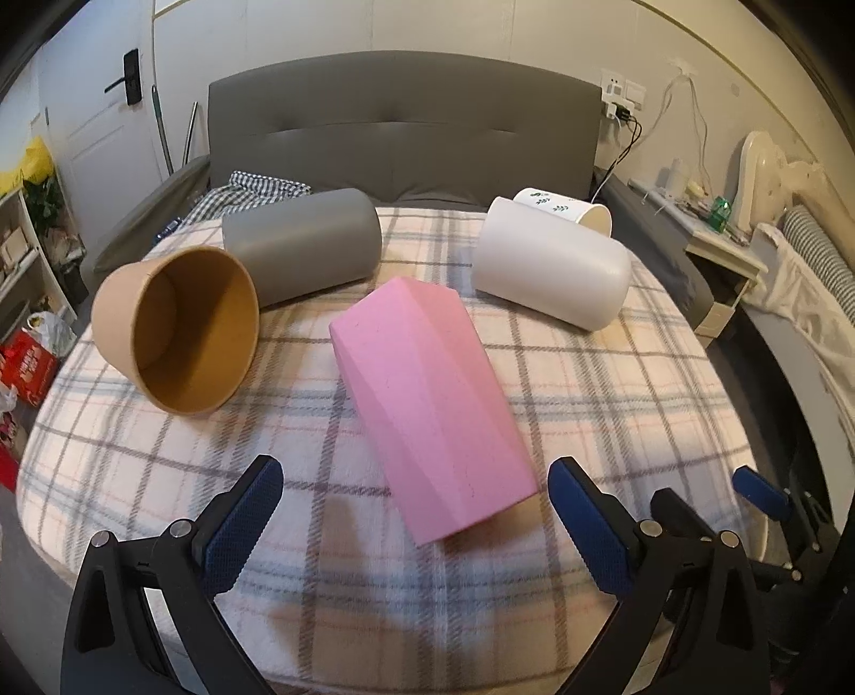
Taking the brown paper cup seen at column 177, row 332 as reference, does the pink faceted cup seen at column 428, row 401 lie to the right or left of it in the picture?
Right.
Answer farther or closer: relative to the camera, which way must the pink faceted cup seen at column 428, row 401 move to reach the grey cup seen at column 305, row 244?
Farther.
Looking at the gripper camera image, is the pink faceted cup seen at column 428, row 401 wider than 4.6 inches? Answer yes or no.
No.
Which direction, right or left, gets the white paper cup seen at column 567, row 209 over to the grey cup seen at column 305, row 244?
Left.
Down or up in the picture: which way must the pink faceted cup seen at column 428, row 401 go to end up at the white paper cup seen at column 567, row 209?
Up.
